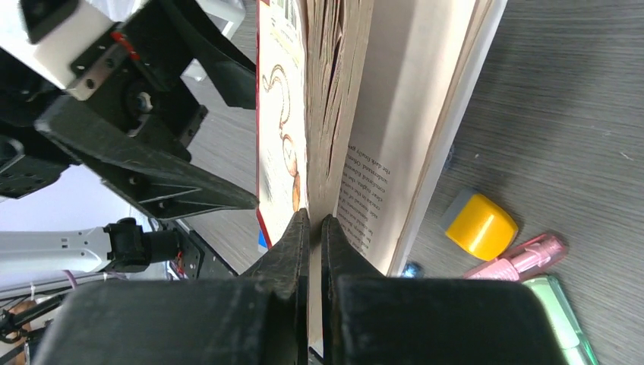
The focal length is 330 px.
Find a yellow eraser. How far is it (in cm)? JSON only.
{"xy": [477, 223], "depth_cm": 26.2}
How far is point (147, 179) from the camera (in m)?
0.222
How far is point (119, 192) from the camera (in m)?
0.210
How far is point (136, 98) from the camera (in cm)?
22.6
